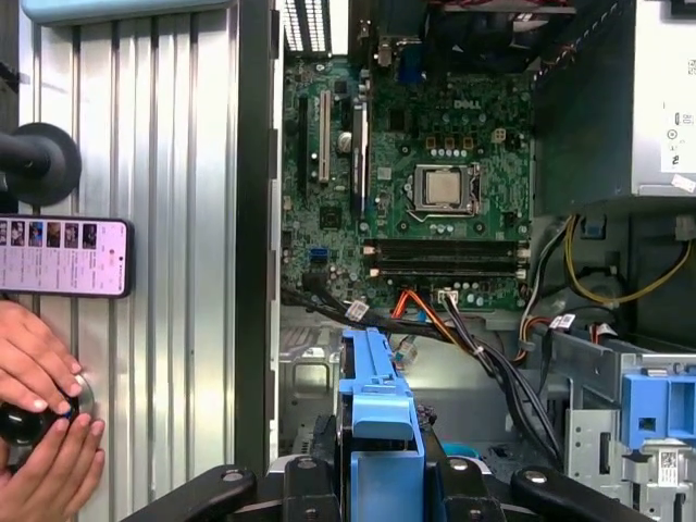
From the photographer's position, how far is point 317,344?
0.322m

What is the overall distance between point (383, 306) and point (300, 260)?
92 mm

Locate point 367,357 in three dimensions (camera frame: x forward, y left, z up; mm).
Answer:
(192, -8, -41)

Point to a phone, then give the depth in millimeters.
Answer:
(65,256), 424 millimeters

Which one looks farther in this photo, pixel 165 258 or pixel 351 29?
pixel 165 258

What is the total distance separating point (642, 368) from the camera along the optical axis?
0.282 m

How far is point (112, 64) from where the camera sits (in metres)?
0.435

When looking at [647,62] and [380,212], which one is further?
[380,212]

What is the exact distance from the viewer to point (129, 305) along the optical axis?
44.0cm

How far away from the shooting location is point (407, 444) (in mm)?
128

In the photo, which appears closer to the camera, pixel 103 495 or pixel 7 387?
pixel 7 387

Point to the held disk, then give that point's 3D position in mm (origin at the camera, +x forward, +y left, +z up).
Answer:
[375, 418], at (123, -8, -44)

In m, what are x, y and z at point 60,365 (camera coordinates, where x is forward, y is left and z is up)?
(0.413, 0.280, -0.097)

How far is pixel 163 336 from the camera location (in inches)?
17.29

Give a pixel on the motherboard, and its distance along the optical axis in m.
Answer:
(435, 152), 0.416 m

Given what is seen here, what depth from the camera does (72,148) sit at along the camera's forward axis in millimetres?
432

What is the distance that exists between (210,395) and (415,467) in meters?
0.369

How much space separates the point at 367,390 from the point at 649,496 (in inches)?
10.48

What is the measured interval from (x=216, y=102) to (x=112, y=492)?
1.368 ft

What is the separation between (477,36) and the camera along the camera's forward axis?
31.3cm
